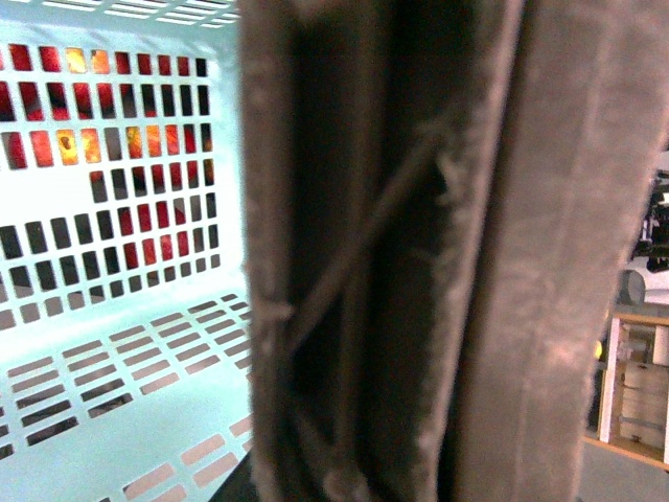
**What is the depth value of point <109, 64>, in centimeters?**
24.7 centimeters

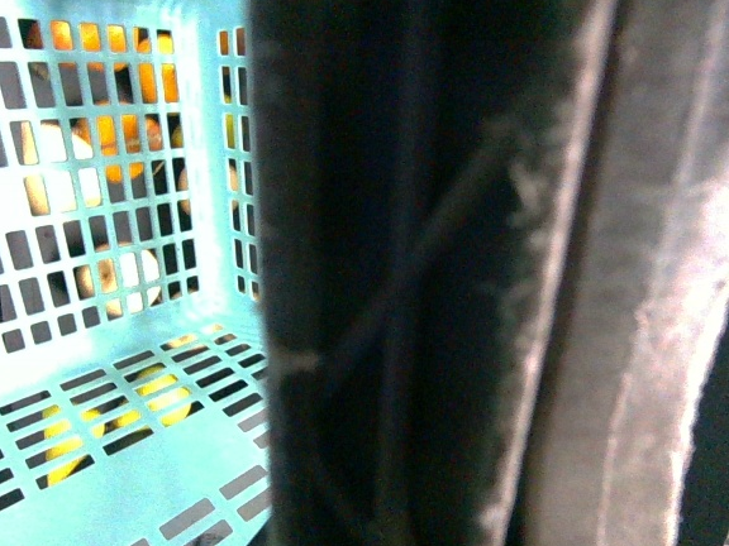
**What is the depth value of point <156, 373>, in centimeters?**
30.2 centimeters

